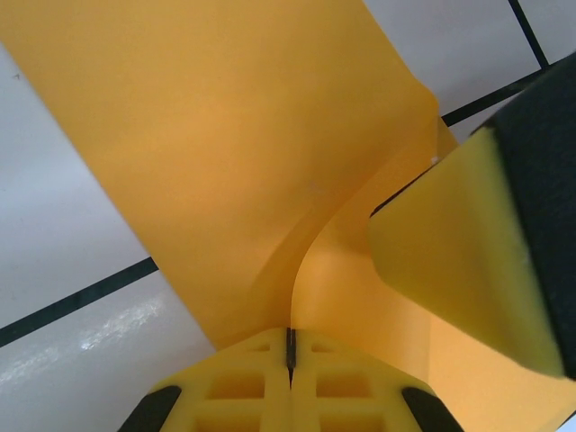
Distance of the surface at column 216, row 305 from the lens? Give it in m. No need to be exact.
Roughly 0.09 m.
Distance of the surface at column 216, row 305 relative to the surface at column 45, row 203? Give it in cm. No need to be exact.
Roughly 5 cm.
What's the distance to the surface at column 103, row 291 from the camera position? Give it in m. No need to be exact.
Roughly 0.09 m.
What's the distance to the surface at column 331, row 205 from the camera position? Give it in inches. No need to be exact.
Roughly 4 in.
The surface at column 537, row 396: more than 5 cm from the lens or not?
Yes.
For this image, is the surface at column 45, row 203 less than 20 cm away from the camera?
Yes.
